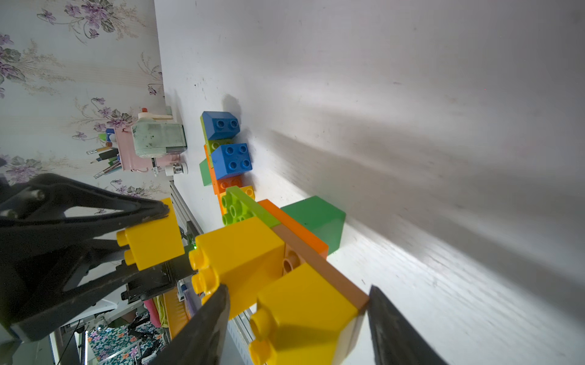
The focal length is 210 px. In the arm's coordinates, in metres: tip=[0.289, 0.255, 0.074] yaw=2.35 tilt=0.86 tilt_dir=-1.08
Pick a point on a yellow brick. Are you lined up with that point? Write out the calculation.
Yellow brick: pixel (236, 257)
Going straight down, the gripper lands at: (371, 243)
Offset right in the picture ≈ -0.021 m
Offset up in the picture ≈ 0.016 m, after correcting for the viewing angle (in raw pixels, the point is below the landing spot)
Picture right, in the arm's axes = (cos(yaw), sin(yaw)) = (cos(2.35), sin(2.35)) = (-0.703, 0.711)
Picture up, in the arm's axes = (-sin(yaw), cos(yaw)) = (-0.711, -0.703)
Move = offset right × picture right + offset up × picture up = -0.021 × (-0.703, 0.711) + 0.016 × (-0.711, -0.703) = (0.003, -0.026) m
New position = tip + move = (0.289, 0.255) + (0.003, -0.026) = (0.292, 0.229) m
Distance to move = √(0.003² + (-0.026)²) = 0.026 m
Lined up (within 0.02 m)? 0.026 ≥ 0.02, so no
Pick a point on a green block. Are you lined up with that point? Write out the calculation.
Green block: pixel (321, 218)
Going straight down, the gripper lands at: (371, 243)
Offset right in the picture ≈ -0.028 m
Offset up in the picture ≈ 0.013 m
Picture right, in the arm's axes = (cos(yaw), sin(yaw)) = (cos(2.35), sin(2.35)) = (-0.703, 0.711)
Picture up, in the arm's axes = (-sin(yaw), cos(yaw)) = (-0.711, -0.703)
Move = offset right × picture right + offset up × picture up = -0.028 × (-0.703, 0.711) + 0.013 × (-0.711, -0.703) = (0.010, -0.029) m
New position = tip + move = (0.289, 0.255) + (0.010, -0.029) = (0.299, 0.226) m
Distance to move = √(0.010² + (-0.029)²) = 0.031 m
Lined up (within 0.02 m)? 0.031 ≥ 0.02, so no
